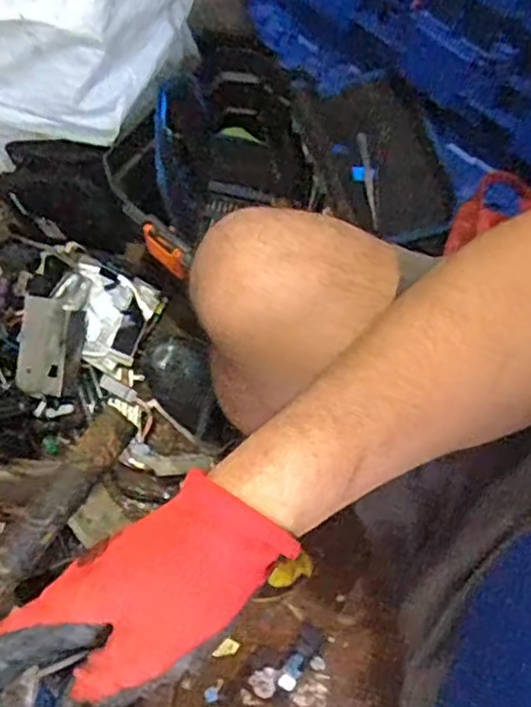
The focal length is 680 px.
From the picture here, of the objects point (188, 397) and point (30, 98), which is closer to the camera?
point (30, 98)

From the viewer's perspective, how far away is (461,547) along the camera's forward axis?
1.439 feet

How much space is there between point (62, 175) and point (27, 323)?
0.193 m

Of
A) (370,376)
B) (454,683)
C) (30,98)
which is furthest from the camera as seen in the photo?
(30,98)

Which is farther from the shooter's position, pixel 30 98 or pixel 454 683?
pixel 30 98

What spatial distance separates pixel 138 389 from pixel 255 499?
2.022 feet

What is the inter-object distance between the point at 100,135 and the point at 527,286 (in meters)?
0.585

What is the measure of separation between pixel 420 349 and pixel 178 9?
609mm

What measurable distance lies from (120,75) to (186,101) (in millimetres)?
151

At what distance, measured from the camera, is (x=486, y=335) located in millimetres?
341

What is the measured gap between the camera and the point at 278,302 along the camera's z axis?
1.349ft

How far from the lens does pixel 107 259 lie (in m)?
0.941

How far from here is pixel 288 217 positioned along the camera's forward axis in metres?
0.430

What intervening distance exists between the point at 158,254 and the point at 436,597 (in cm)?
48.8

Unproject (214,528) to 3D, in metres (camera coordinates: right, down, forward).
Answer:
(-0.022, 0.077, 0.298)

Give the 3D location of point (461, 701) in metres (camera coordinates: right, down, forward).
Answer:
(0.117, 0.209, 0.407)

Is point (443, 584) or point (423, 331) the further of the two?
point (443, 584)

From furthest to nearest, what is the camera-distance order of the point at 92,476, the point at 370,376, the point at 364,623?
the point at 364,623, the point at 92,476, the point at 370,376

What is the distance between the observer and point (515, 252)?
0.358 meters

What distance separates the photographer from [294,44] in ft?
2.773

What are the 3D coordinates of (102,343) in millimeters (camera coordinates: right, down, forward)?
(-216, -12, 904)

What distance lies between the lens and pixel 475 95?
0.728 m

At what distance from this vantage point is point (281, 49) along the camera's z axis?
0.864 metres
